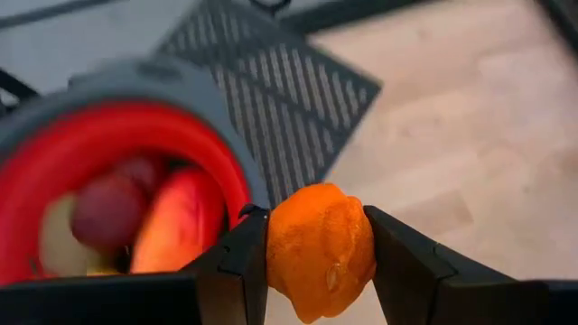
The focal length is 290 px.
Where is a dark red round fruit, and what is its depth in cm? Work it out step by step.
Location: (109, 212)
Opposite edges: (99, 249), (119, 175)
Apparent span = sqrt((119 - 99)**2 + (249 - 175)**2) = 77 px
Actual span ~ 4.9 cm
Depth = focal length * actual span / apparent span = 290 * 4.9 / 77 = 18.5 cm
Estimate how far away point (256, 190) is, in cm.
18.2
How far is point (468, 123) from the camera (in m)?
0.44
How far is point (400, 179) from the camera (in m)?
0.42
